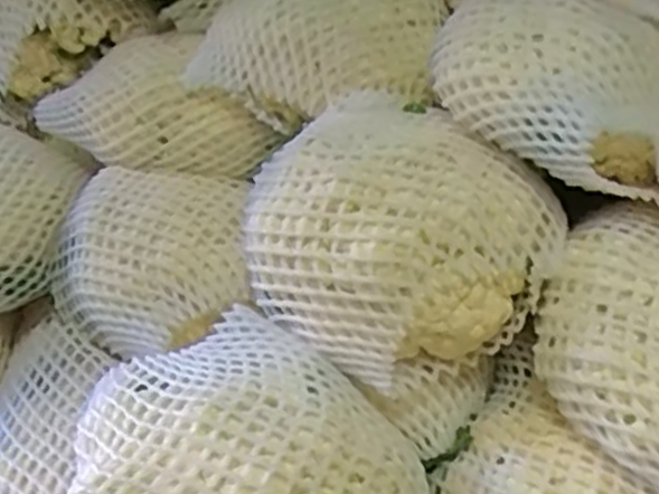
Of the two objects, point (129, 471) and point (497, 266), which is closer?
point (129, 471)

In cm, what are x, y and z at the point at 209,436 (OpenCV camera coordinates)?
(-6.8, 10.8, 46.0)

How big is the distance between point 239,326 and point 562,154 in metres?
0.240

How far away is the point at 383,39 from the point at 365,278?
0.242 m

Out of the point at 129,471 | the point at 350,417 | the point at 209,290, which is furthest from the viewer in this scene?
the point at 209,290

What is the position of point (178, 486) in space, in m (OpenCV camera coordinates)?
(-0.083, 0.131, 0.442)

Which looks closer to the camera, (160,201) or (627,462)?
(627,462)

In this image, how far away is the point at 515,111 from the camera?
1.737 feet

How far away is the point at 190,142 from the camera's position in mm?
706

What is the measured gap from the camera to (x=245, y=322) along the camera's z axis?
572 mm

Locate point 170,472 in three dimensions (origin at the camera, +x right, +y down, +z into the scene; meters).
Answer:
(-0.088, 0.126, 0.450)

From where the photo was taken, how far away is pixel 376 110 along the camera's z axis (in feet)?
2.057

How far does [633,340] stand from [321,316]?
0.621 feet

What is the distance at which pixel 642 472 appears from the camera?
466 millimetres

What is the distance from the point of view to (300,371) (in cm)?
51.9

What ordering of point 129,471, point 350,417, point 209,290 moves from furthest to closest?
point 209,290
point 350,417
point 129,471

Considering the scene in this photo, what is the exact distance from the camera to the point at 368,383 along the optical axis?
0.528m

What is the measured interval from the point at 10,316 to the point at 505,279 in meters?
0.463

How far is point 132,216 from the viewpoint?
65.7 cm

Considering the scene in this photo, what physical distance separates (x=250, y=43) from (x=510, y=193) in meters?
0.260

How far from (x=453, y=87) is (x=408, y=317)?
16.8 centimetres

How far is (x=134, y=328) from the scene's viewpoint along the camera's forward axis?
62.8 centimetres

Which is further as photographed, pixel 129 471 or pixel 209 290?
pixel 209 290
